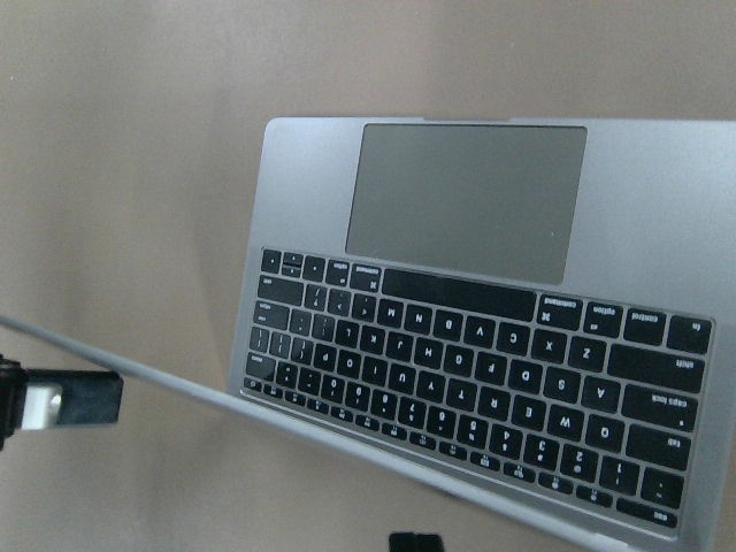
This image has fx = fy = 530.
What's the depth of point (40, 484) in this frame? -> 515 millimetres
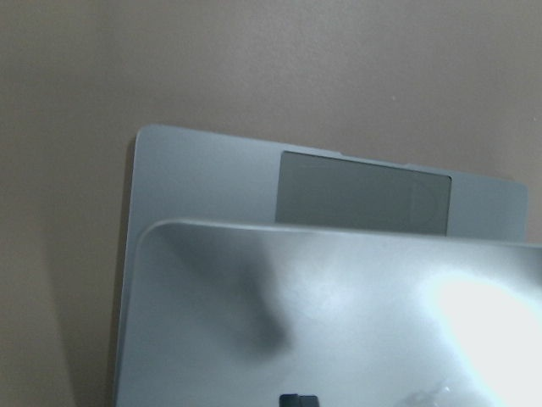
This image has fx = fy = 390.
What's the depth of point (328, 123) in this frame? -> 251 millimetres
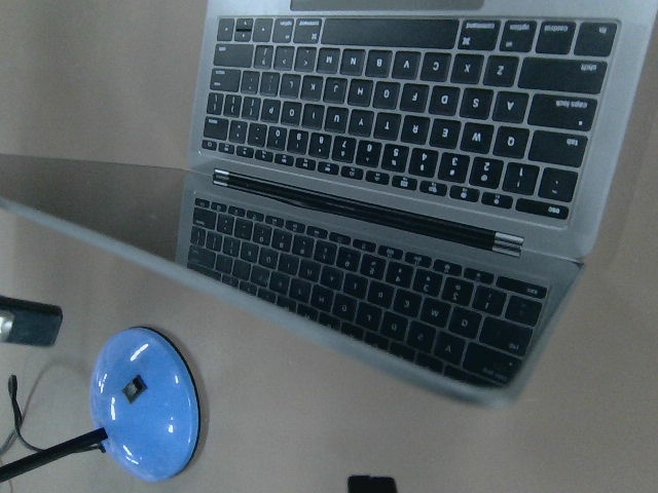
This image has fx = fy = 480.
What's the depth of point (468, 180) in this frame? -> 279 millimetres
